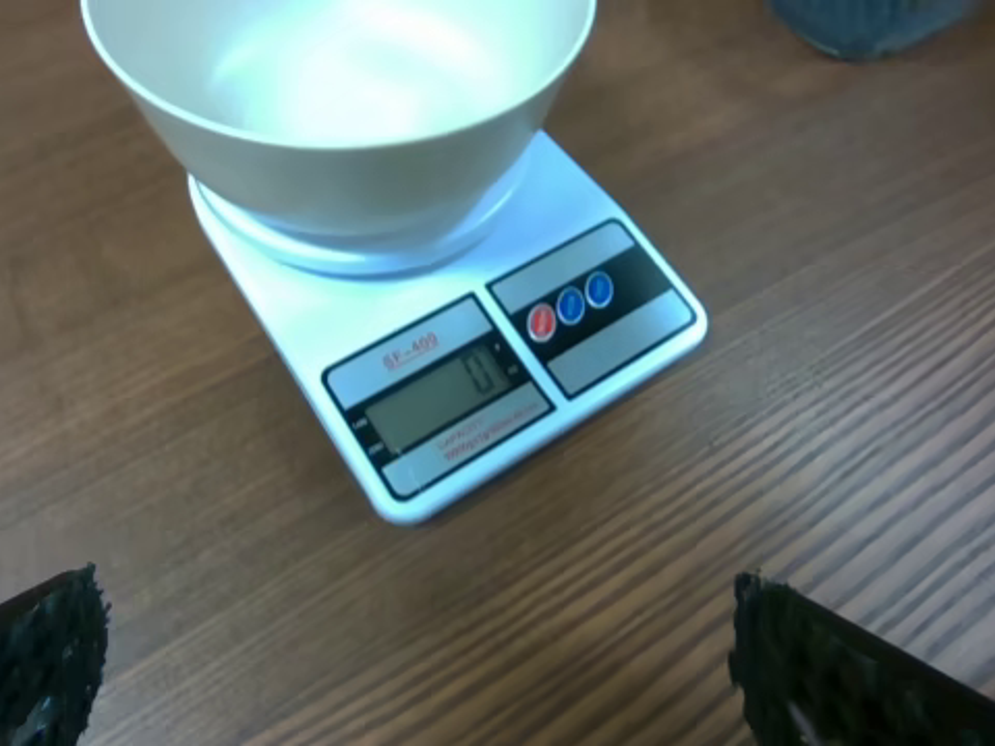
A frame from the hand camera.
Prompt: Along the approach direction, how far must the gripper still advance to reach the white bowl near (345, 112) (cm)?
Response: approximately 22.8 centimeters

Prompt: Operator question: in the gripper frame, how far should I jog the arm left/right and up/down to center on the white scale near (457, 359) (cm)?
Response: right 0.9 centimeters, then down 3.2 centimeters

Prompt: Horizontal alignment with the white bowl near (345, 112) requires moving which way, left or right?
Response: left

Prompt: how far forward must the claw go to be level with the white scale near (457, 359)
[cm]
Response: approximately 15.5 centimeters

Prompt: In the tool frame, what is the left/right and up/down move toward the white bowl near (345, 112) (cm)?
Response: left 3.6 centimeters, then up 4.7 centimeters

